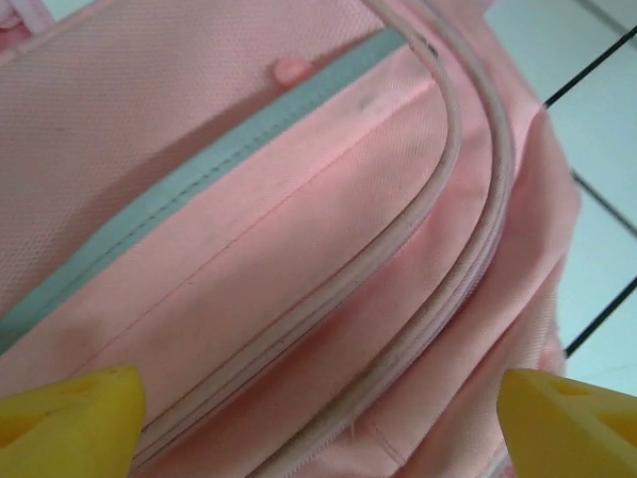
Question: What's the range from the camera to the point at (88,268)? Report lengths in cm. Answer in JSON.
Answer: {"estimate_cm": 10.8}

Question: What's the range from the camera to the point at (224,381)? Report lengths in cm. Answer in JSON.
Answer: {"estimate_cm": 10.8}

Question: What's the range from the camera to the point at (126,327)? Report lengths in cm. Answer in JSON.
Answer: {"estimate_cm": 10.8}

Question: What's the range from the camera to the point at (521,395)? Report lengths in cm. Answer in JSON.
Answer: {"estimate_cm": 8.6}

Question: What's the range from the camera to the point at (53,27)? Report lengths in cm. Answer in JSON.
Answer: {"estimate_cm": 13.3}

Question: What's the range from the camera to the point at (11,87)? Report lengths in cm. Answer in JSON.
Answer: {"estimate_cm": 12.8}

